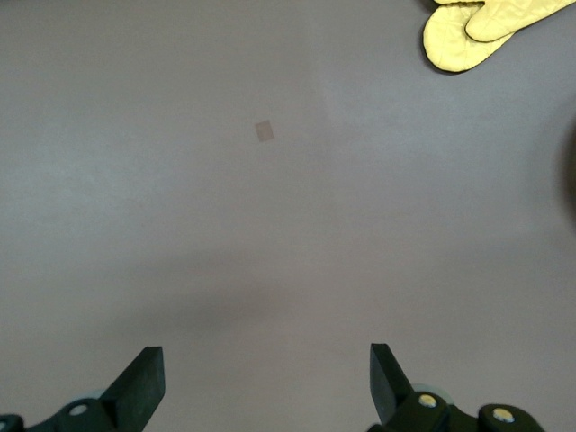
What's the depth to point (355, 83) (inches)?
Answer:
20.8
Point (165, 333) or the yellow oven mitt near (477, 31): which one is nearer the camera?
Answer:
yellow oven mitt near (477, 31)
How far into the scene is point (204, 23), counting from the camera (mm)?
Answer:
528
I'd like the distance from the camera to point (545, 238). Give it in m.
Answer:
0.540
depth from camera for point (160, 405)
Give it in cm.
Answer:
60.3
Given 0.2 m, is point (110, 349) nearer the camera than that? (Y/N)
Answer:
N
